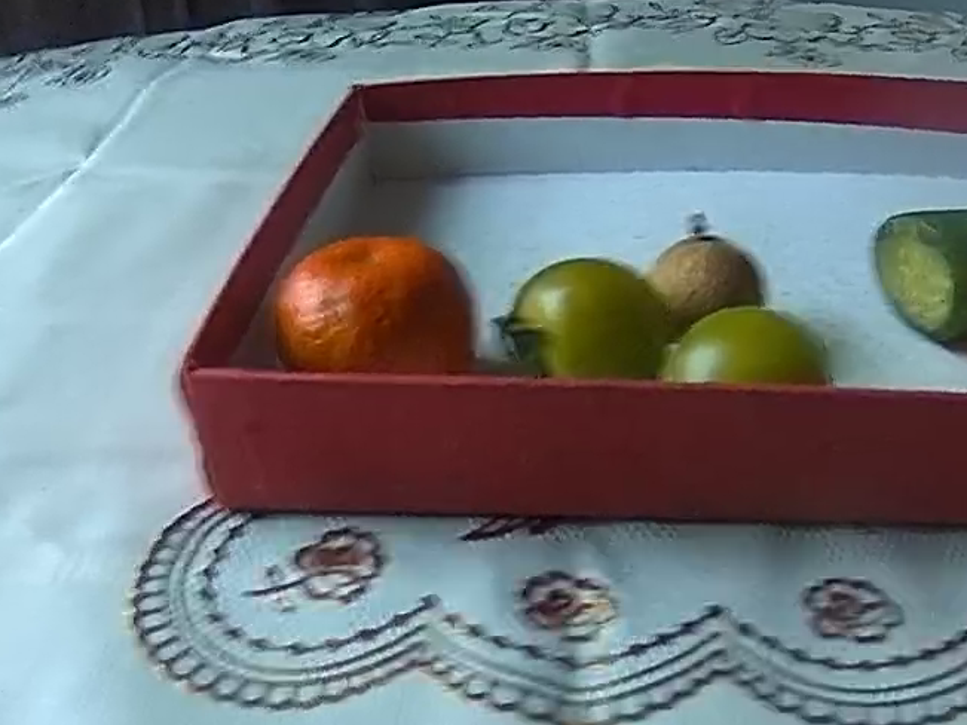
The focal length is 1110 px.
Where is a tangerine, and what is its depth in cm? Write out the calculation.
Pixel: (364, 300)
Edges: (274, 305), (471, 305)
Size in the image = 471 - 274 = 197 px
Physical size: about 4.3 cm
Distance = focal length * physical size / size in the image = 1110 * 4.3 / 197 = 24.2 cm
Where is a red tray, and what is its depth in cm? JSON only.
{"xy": [547, 165], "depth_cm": 35.0}
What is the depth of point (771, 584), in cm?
19.7
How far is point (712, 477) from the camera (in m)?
0.201
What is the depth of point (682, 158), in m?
0.342
